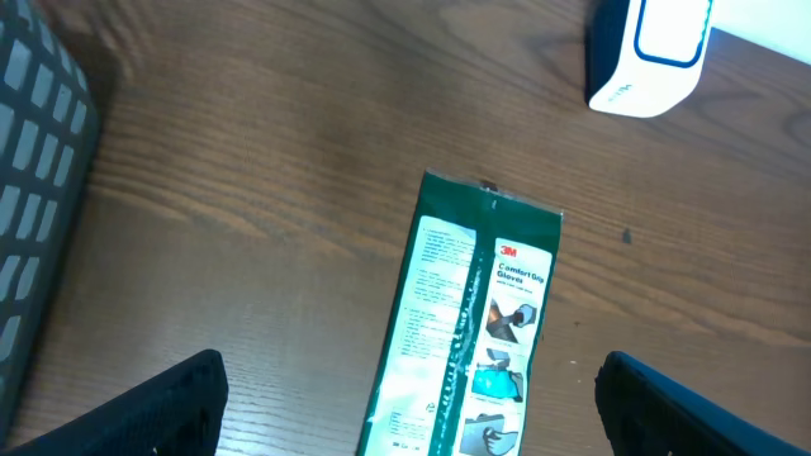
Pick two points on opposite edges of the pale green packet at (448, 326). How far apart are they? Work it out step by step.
Physical size ≈ 13.0 cm
Edge pixels: (393, 313), (533, 346)
Size in pixels = √((533 - 393)² + (346 - 313)²) = 144 px
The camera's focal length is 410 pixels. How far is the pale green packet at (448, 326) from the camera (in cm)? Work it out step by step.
Distance from the camera = focal length · physical size / size in pixels = 410 · 13.0 / 144 = 37.0 cm
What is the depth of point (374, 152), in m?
0.369
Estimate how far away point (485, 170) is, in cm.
39.1
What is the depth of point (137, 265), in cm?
31.3
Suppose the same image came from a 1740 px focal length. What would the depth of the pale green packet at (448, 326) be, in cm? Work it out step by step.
Distance from the camera = focal length · physical size / size in pixels = 1740 · 13.0 / 144 = 157.1 cm
